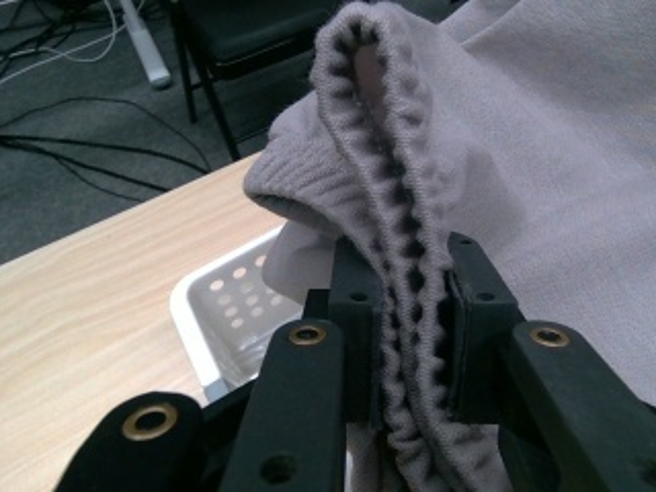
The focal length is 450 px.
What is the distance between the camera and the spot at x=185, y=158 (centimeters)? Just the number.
134.1
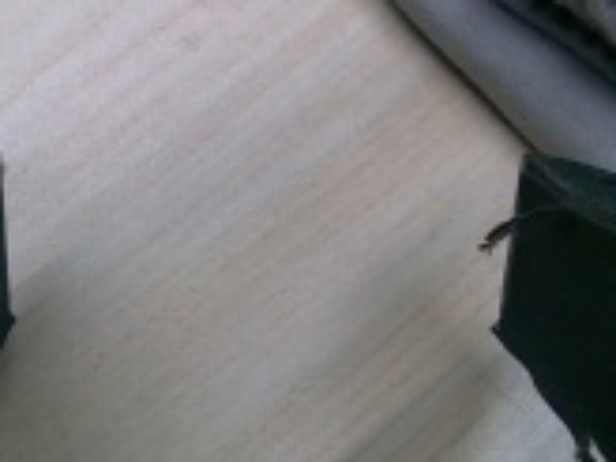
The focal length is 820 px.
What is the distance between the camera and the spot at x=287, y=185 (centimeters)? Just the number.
12.1
